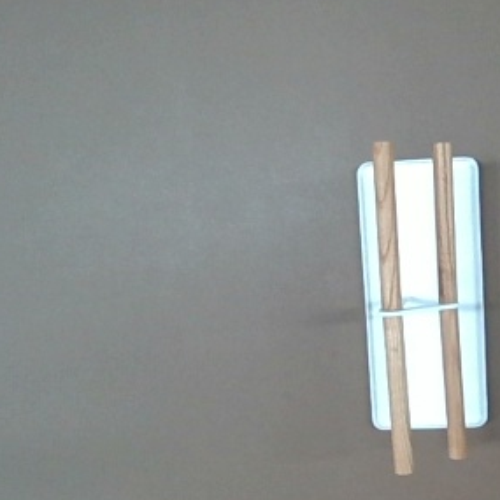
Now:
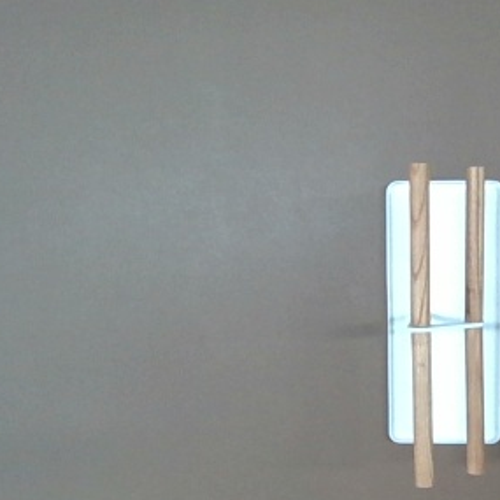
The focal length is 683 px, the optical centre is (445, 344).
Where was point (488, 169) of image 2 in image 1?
[458, 145]
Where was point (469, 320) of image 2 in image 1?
[443, 301]
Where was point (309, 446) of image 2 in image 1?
[293, 437]
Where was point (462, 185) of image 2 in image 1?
[429, 163]
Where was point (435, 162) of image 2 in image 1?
[404, 141]
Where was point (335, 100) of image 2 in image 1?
[301, 82]
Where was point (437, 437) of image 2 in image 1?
[416, 423]
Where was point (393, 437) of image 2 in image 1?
[377, 424]
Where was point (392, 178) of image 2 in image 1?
[362, 159]
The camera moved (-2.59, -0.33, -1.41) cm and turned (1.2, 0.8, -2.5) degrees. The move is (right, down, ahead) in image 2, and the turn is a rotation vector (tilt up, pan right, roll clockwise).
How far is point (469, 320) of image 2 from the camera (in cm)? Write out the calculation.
Same point in image 1: (443, 301)
Lens distortion: small
Without the rotation = (443, 301) rotated by (-1.2, -0.8, 2.5) degrees = (435, 315)
Parallax in x = 435 - 469 = -34 px
Pixels from centre = 435 - 445 = -10 px
Depth = (focal length · move right - pixels from centre · move ahead) / parallax = (683 · (-2.59) - (-10) · (-1.41)) / (-34) = (-1768.97 - 14.1) / (-34) = -1783.07 / (-34) = 52.4 cm
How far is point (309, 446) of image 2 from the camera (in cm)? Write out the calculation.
Same point in image 1: (293, 437)
Lens distortion: small
Without the rotation = (293, 437) rotated by (-1.2, -0.8, 2.5) degrees = (278, 445)
Parallax in x = 278 - 309 = -31 px
Pixels from centre = 278 - 445 = -167 px
Depth = (focal length · move right - pixels from centre · move ahead) / parallax = (683 · (-2.59) - (-167) · (-1.41)) / (-31) = (-1768.97 - 235.47) / (-31) = -2004.44 / (-31) = 64.7 cm
